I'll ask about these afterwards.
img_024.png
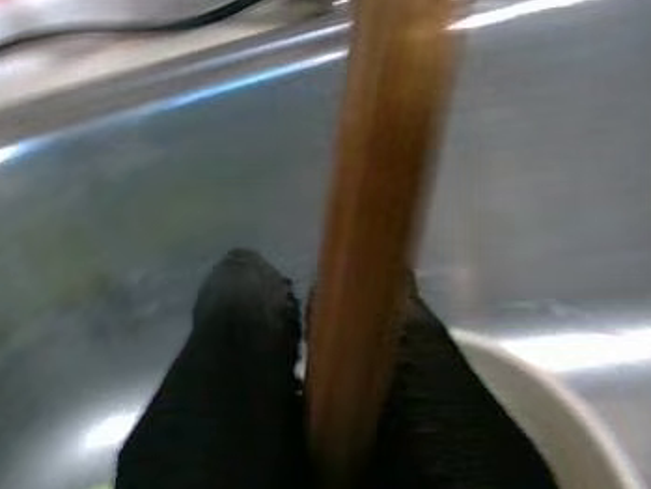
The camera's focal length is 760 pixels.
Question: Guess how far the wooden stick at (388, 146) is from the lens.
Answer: 6.0 centimeters

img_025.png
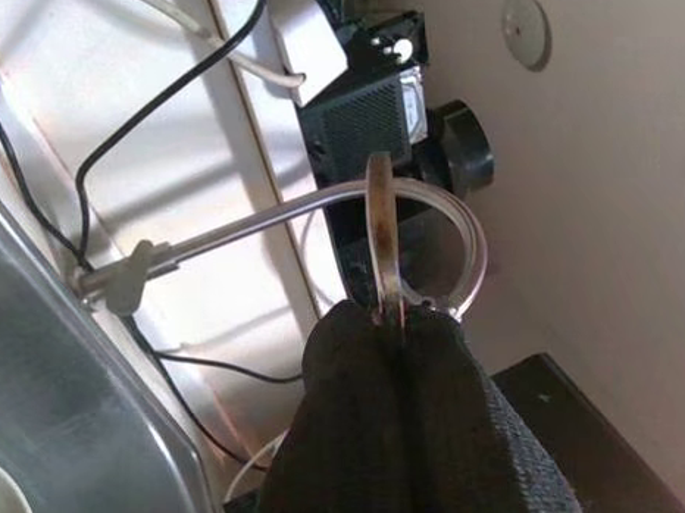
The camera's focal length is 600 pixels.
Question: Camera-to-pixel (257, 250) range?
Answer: 64.7 centimeters

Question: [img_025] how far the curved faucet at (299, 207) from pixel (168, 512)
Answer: 33.2 centimeters

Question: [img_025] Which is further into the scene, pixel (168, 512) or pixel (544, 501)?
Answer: Pixel (168, 512)

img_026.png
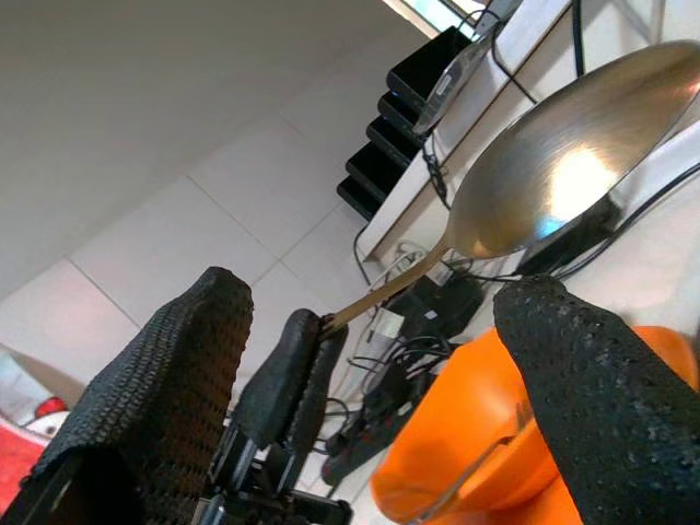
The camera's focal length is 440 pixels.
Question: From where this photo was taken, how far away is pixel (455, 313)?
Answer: 70.7 centimeters

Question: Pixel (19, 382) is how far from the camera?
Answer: 77.6 centimeters

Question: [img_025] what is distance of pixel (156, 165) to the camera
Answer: 54.4 centimeters

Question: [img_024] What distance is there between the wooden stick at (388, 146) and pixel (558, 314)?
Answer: 32.3 centimeters

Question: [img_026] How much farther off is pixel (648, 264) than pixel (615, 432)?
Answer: 32.4 centimeters

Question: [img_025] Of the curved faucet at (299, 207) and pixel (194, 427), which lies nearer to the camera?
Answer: The curved faucet at (299, 207)

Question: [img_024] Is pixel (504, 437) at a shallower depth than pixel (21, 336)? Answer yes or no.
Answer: Yes

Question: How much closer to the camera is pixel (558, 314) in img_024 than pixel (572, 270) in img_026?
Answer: 14.5 centimeters

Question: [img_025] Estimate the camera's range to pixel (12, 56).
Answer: 44.7 centimeters

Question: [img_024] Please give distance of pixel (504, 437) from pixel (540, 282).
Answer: 30.6 centimeters

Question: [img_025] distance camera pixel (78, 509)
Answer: 56.1 centimeters

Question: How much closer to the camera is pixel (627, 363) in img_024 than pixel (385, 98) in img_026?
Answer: 34.7 centimeters

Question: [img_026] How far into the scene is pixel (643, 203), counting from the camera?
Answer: 44.4 centimeters

